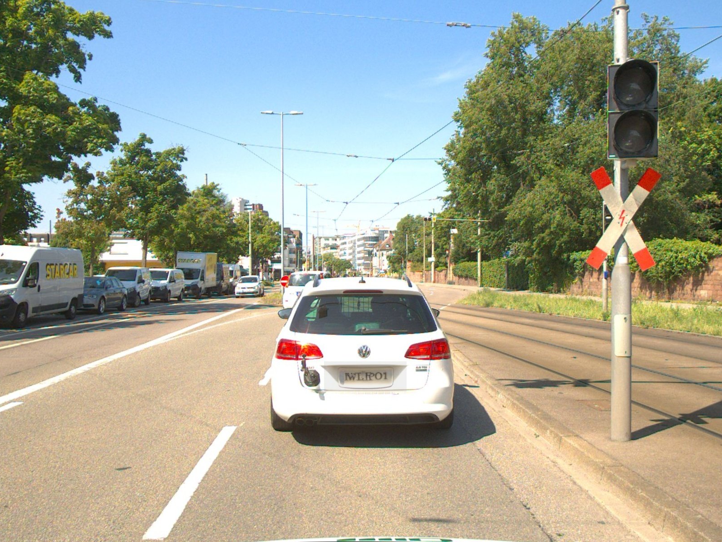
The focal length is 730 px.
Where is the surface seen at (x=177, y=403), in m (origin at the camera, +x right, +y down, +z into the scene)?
(-2.21, 1.52, 8.78)

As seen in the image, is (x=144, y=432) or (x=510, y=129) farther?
(x=510, y=129)

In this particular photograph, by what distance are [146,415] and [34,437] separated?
1.31 metres

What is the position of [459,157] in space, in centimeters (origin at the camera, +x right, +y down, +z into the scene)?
(701, -767, 5173)

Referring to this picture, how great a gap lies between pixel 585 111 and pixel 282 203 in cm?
2046

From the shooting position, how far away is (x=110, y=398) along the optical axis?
9046 mm

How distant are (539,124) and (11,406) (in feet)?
165

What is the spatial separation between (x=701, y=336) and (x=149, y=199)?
124 ft

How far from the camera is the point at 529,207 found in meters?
45.3

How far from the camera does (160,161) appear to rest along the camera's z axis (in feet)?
161

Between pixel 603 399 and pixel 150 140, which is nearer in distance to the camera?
pixel 603 399

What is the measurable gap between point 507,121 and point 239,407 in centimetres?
4196

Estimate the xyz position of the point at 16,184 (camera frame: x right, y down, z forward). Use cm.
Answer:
(-1220, -293, 2570)

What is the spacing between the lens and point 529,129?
1928 inches

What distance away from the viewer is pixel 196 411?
8284 millimetres

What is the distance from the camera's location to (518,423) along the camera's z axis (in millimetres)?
7578

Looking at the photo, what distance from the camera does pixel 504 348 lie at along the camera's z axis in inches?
562

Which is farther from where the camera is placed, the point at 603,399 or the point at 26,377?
the point at 26,377

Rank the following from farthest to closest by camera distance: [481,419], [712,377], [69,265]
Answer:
[69,265]
[712,377]
[481,419]

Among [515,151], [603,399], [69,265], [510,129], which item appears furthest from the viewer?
[515,151]

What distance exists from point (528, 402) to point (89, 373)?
6.97 m

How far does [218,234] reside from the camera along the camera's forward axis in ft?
193

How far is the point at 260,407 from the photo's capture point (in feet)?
27.8
